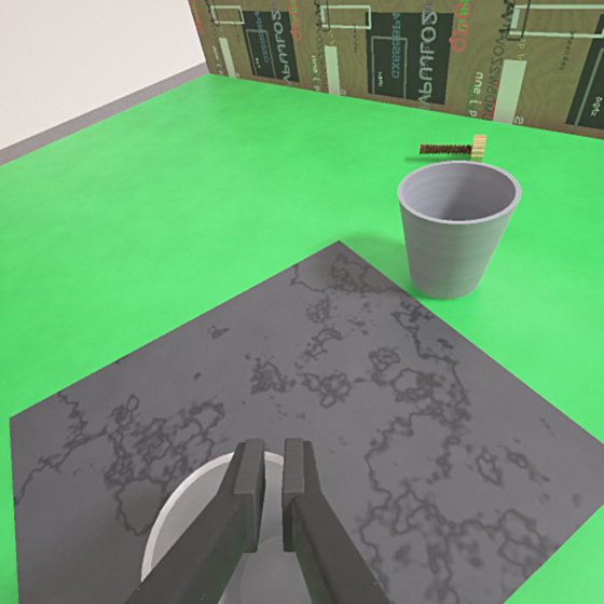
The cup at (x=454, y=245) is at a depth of 24.4 centimetres.
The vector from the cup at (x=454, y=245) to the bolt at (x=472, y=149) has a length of 21.2 centimetres.
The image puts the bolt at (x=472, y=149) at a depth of 39.8 centimetres.
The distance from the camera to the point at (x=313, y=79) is 64.4 centimetres.
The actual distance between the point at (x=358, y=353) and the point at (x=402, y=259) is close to 10.6 centimetres.
